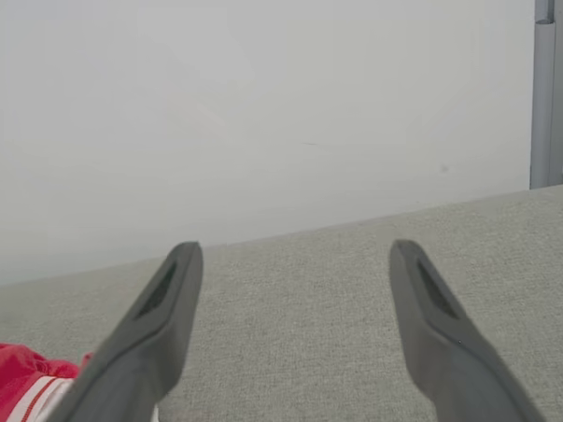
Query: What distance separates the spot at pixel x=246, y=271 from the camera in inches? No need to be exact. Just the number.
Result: 15
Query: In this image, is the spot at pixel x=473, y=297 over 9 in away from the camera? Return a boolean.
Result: True
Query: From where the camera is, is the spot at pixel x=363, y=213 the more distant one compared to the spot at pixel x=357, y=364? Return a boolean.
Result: True
